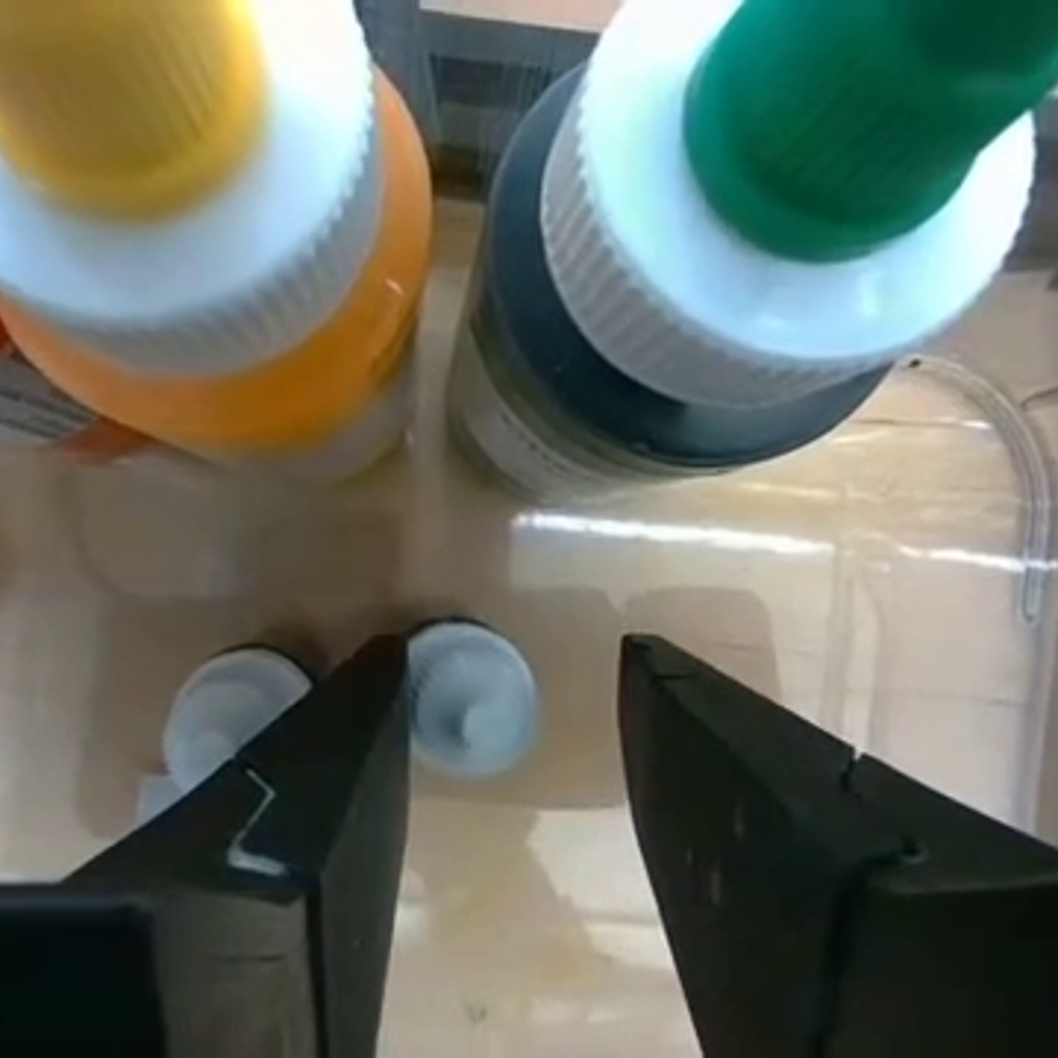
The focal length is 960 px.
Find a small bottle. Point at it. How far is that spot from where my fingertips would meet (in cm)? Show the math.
Where the fingertips would meet: at (532, 689), depth: about 10.9 cm
Small bottle: at (762, 177), depth: about 5.0 cm
Ahead = object depth - fingertip depth = 5.0 - 10.9 = -5.9 cm
Right of the fingertips: about 0.6 cm
Down from the fingertips: about -3.7 cm
Straight-line distance = sqrt(ahead^2 + right^2 + down^2) = sqrt((-5.9)^2 + 0.6^2 + (-3.7)^2) = 7.0 cm
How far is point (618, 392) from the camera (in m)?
0.072
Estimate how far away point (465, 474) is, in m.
0.153
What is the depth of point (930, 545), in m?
0.155
